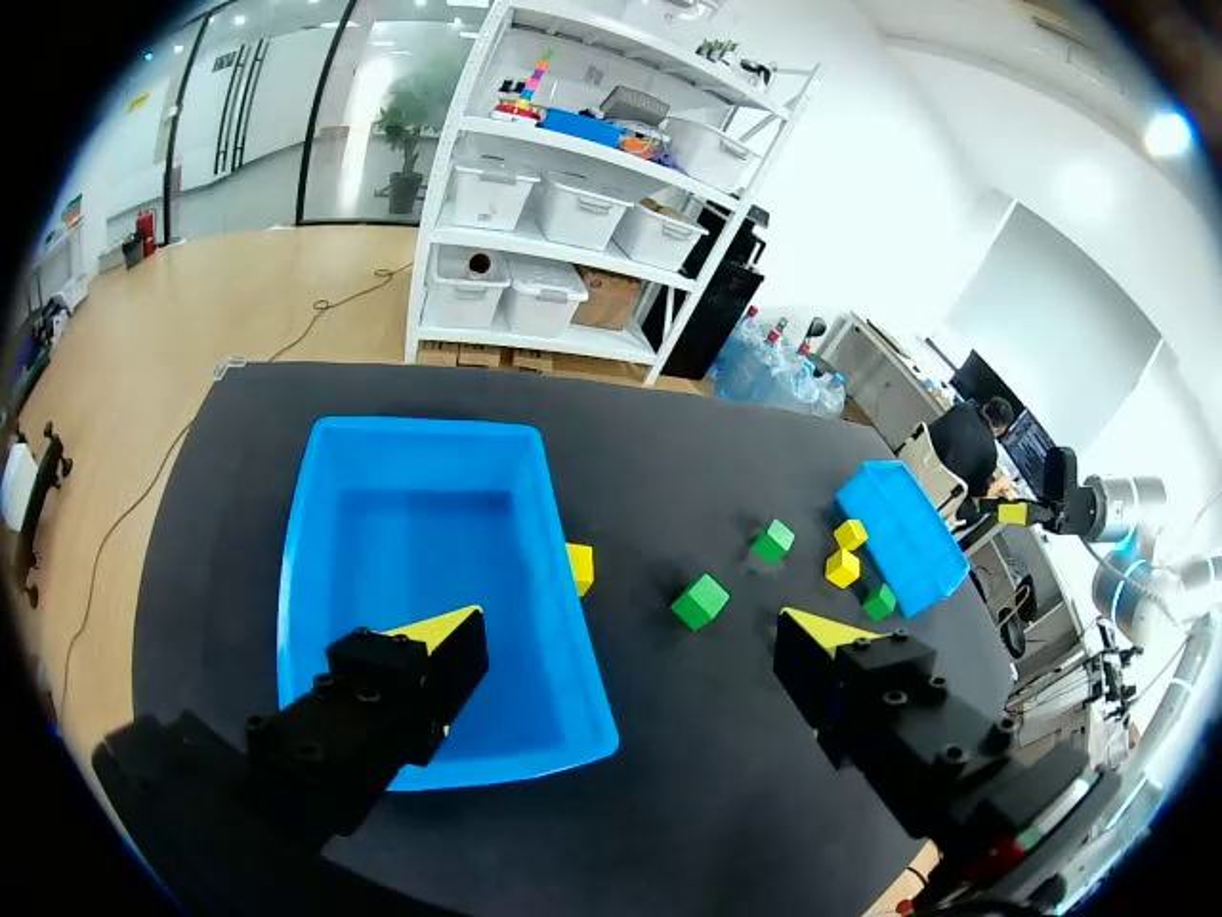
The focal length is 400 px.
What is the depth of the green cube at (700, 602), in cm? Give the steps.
Physical size ≈ 4.2 cm
Edge pixels: (683, 620), (719, 583)
Size in pixels = √((719 − 683)² + (620 − 583)²) = 52 px
Depth = focal length × physical size / size in pixels = 400 × 4.2 / 52 = 32.3 cm
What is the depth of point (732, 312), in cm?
184.7
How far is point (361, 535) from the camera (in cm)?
24.6
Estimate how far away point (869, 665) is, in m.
0.06
